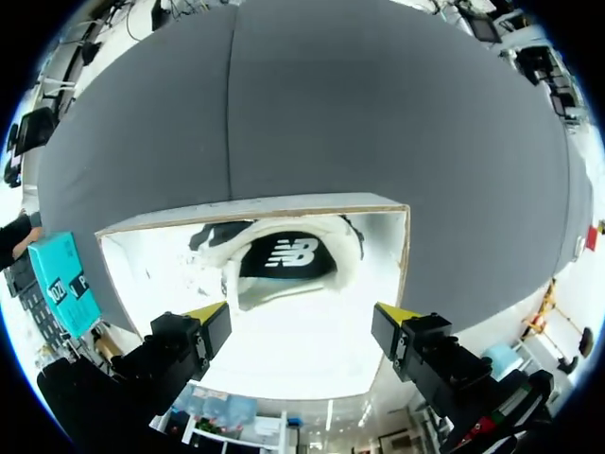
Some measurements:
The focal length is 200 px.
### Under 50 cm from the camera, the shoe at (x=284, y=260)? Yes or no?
yes

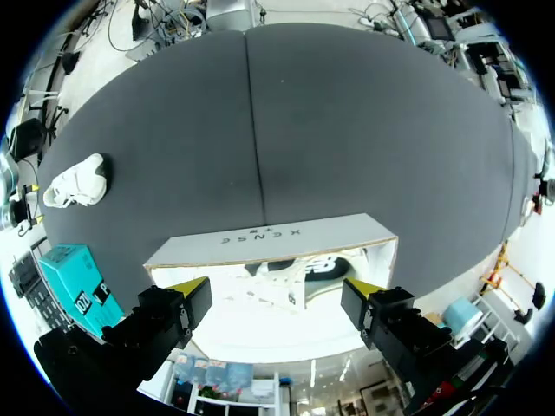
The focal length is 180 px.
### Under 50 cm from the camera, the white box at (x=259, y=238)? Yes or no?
yes

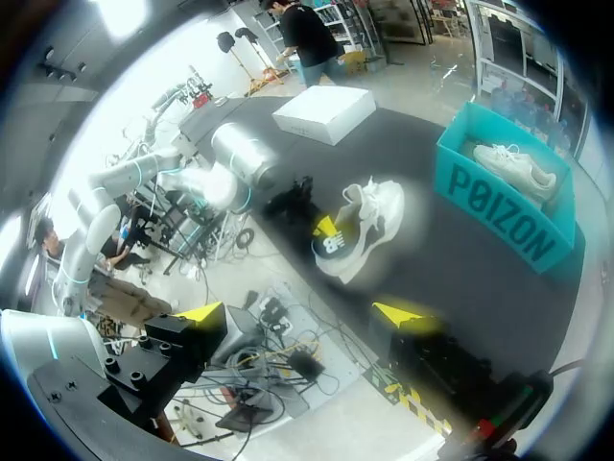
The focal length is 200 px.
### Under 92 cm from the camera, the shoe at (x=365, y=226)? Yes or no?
yes

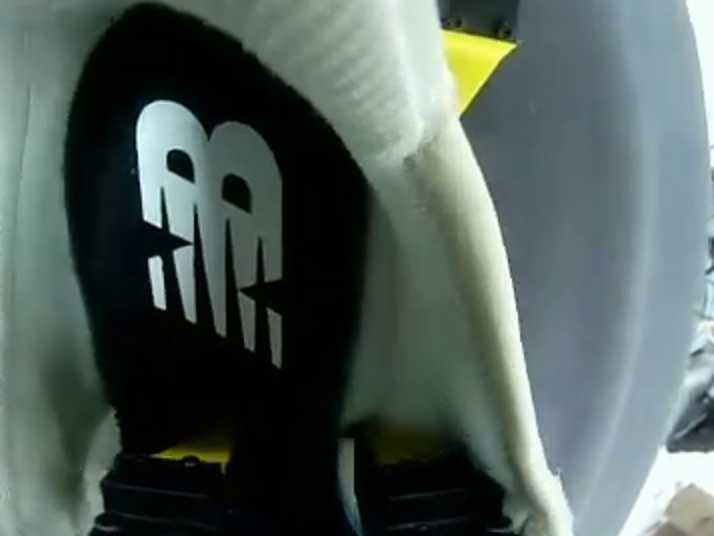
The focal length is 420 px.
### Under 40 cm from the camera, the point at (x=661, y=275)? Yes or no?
yes

